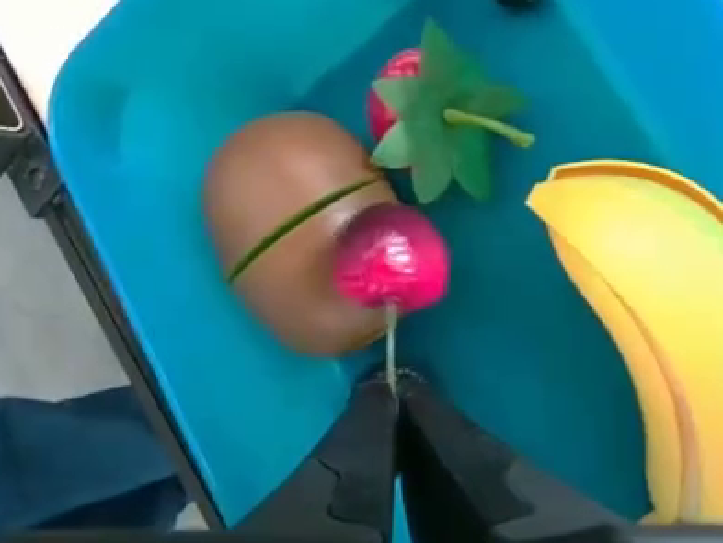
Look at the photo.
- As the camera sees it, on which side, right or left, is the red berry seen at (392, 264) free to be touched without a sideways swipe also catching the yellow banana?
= left
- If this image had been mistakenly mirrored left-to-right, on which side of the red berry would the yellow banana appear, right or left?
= left
